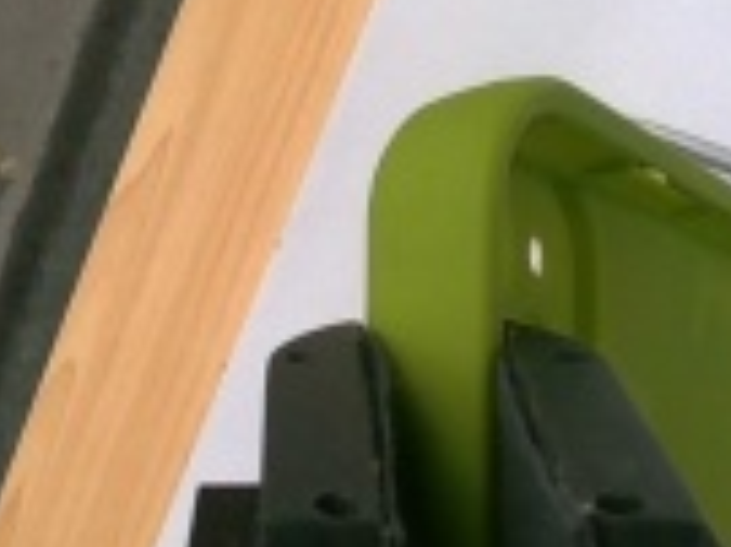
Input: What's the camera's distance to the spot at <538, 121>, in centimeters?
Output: about 9.9 cm
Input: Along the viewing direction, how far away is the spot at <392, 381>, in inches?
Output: about 3.6 in
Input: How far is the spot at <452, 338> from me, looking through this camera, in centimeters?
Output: about 9.0 cm
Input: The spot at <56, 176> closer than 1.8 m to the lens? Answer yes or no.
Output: yes
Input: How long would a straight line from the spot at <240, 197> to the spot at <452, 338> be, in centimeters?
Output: about 27.0 cm
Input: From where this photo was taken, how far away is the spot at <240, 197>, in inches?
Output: about 14.0 in
